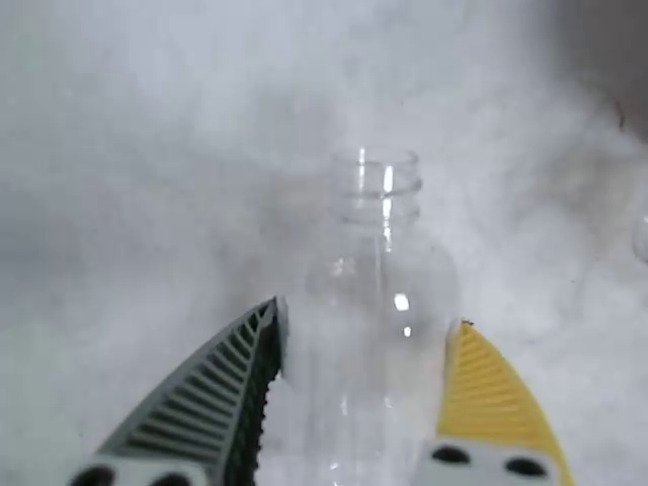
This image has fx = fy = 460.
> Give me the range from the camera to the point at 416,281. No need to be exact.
12 cm
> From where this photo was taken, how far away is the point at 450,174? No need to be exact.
13 cm
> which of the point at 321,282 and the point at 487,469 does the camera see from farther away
the point at 321,282
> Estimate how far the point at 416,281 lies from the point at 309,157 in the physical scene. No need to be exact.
4 cm
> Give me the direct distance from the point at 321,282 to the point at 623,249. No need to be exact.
9 cm
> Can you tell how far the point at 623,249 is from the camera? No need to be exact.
13 cm
